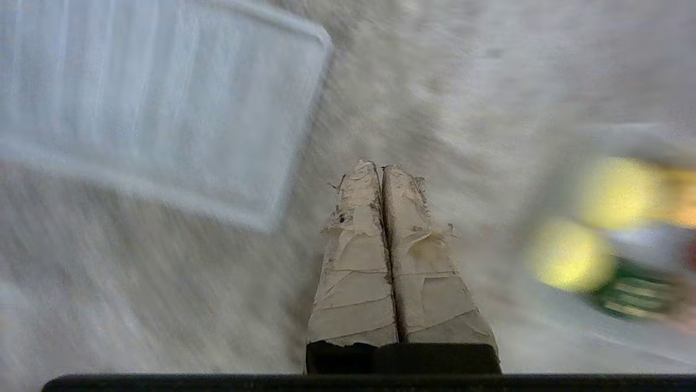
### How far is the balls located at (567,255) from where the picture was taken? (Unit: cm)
About 30 centimetres.

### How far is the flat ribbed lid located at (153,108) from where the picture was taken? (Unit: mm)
About 315 millimetres.

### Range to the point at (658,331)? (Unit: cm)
About 39 centimetres.

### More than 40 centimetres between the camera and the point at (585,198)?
No.

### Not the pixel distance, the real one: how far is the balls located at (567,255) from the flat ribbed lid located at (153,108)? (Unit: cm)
About 39 centimetres.

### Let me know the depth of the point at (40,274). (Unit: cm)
About 36 centimetres.

